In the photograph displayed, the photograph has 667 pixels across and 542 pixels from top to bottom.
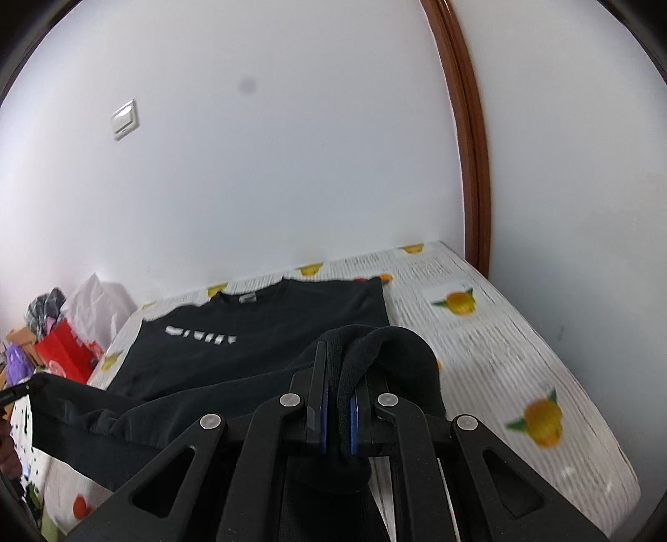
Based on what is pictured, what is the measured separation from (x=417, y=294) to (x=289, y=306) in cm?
22.8

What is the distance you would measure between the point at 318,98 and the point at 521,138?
0.409 m

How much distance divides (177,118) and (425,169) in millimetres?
586

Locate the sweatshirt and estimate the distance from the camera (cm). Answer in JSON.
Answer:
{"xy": [233, 354], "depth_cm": 36.4}

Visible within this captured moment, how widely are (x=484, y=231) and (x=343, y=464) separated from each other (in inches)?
24.08

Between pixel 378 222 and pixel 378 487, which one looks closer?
pixel 378 487

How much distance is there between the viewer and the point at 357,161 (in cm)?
51.0

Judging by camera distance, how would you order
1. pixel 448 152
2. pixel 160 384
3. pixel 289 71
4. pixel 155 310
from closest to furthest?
pixel 160 384
pixel 289 71
pixel 448 152
pixel 155 310

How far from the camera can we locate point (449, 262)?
513 mm

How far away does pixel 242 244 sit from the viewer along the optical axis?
0.580 meters

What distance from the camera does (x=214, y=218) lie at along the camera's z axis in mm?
541

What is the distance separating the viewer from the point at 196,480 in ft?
0.135

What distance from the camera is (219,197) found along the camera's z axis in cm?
51.7

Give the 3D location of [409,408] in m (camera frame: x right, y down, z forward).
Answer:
(0.022, 0.039, 0.073)

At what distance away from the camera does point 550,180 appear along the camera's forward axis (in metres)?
0.301

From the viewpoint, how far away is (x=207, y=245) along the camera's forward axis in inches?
22.43

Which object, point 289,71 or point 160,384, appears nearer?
point 160,384

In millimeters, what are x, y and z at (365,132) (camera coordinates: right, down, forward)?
(54, -323, 477)
